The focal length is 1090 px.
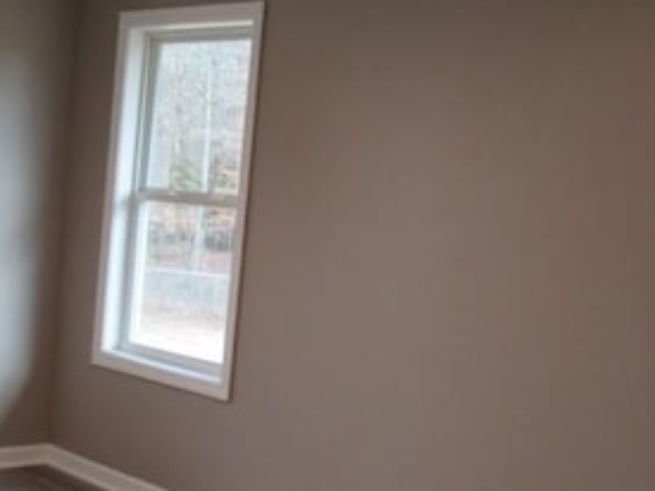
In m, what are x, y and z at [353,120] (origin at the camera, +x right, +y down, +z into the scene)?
(0.09, -0.43, 3.80)

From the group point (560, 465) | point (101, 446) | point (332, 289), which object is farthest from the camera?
point (101, 446)

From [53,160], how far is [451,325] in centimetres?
213

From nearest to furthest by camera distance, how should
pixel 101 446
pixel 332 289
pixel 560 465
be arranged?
pixel 560 465
pixel 332 289
pixel 101 446

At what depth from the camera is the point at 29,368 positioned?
476 centimetres

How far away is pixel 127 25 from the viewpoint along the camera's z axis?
458 cm

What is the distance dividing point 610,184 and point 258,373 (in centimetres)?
150

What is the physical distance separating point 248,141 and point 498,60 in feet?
3.53

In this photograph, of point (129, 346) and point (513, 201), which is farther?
point (129, 346)

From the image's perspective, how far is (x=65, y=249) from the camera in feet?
15.8

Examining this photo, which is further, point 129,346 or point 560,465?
point 129,346

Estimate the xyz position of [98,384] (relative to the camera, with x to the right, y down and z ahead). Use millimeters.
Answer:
(-987, 601, 4636)

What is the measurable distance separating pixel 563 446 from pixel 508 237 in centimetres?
65

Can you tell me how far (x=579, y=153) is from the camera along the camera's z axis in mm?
3255

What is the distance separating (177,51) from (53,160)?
741mm

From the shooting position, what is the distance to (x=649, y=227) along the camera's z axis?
3104 millimetres

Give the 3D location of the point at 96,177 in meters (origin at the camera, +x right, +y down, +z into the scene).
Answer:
(-1.00, -0.29, 4.70)

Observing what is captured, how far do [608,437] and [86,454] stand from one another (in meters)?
2.42

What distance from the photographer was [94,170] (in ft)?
15.5

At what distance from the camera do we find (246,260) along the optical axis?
410cm

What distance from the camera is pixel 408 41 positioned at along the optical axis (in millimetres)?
3668

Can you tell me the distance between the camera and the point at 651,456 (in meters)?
3.07

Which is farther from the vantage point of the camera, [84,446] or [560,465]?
[84,446]
